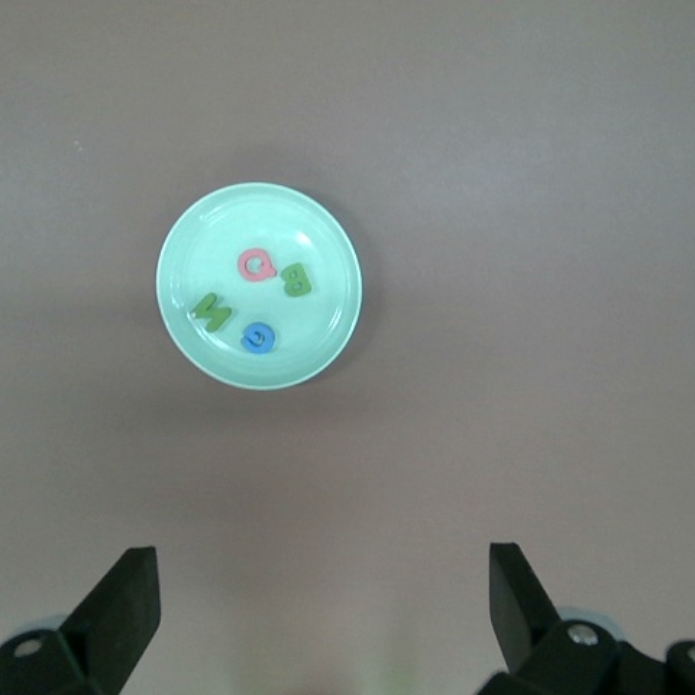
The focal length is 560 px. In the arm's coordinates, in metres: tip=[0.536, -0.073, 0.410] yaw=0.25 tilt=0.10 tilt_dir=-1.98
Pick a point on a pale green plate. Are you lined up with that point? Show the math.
Pale green plate: pixel (329, 326)
Where the gripper would land: (372, 329)
Error right in the picture: about -0.042 m
Error up in the picture: about 0.004 m
Picture right, in the arm's axes = (cos(yaw), sin(yaw)) = (cos(0.25), sin(0.25)) = (0.969, 0.247)
Picture up, in the arm's axes = (-sin(yaw), cos(yaw)) = (-0.247, 0.969)
Move = error right * picture right + error up * picture up = -0.042 * (0.969, 0.247) + 0.004 * (-0.247, 0.969) = (-0.042, -0.006) m
New position = tip + move = (0.536, -0.073) + (-0.042, -0.006) = (0.494, -0.079) m
Distance to move = sqrt((-0.042)^2 + (-0.006)^2) = 0.042 m
Lined up (within 0.02 m)? 0.042 >= 0.02, so no
